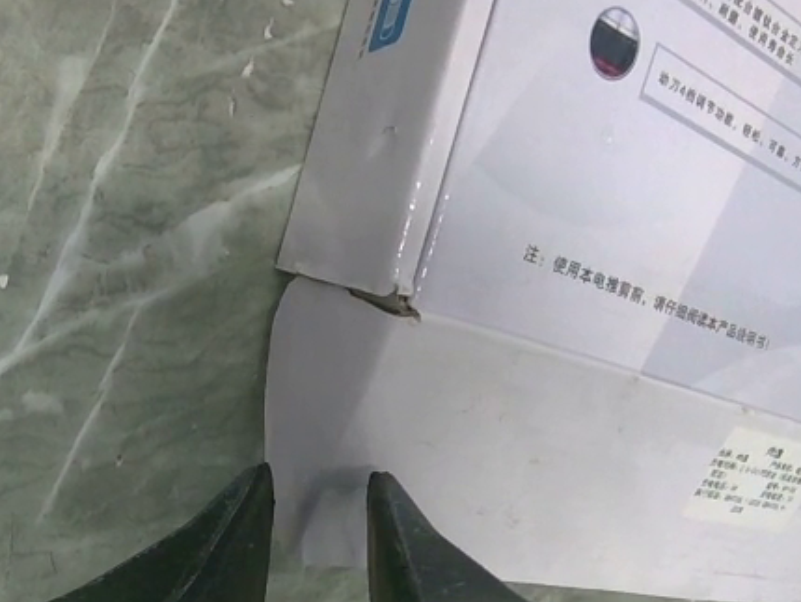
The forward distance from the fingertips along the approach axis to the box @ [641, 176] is 6.1 centimetres.
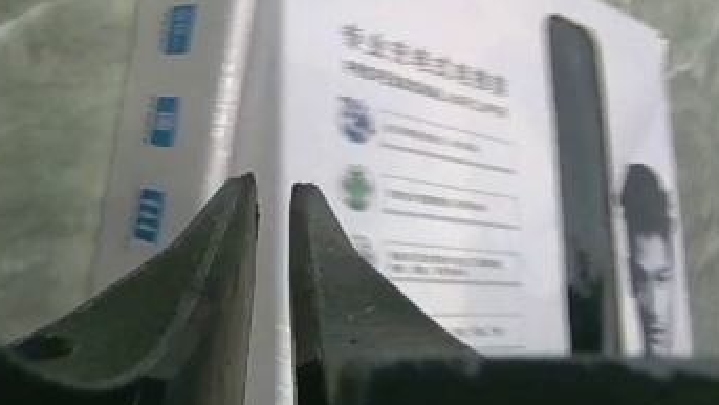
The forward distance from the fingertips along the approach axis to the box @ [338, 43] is 9.1 centimetres.
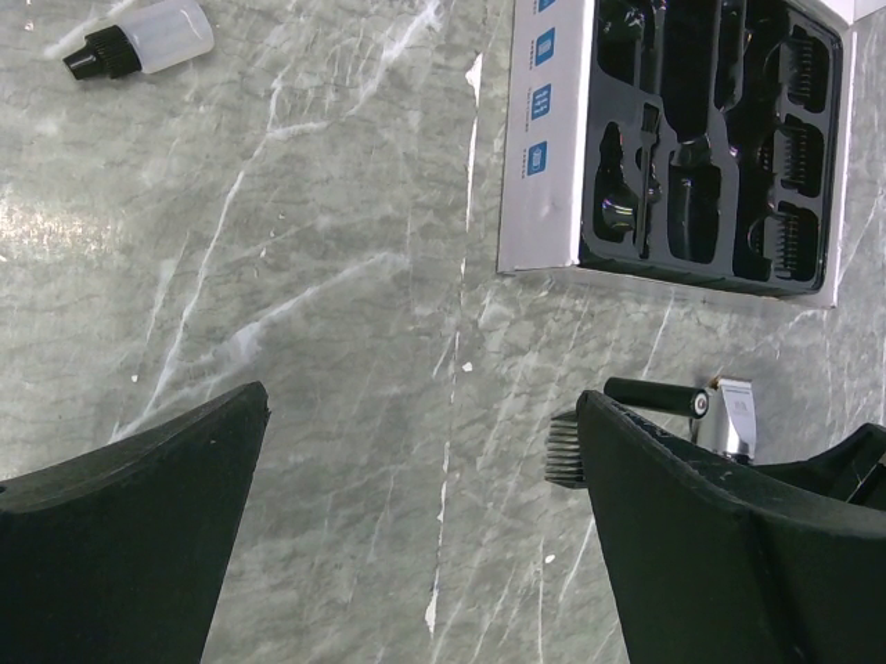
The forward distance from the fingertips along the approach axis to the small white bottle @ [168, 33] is 14.1 centimetres.
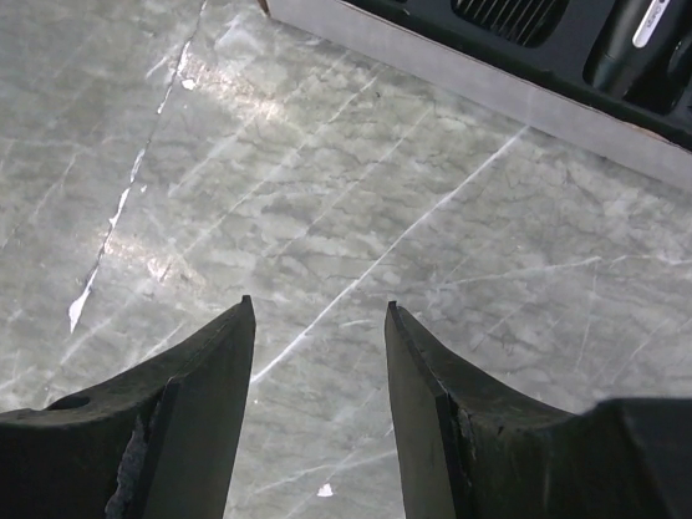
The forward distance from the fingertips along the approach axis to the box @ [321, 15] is 15.0 centimetres.
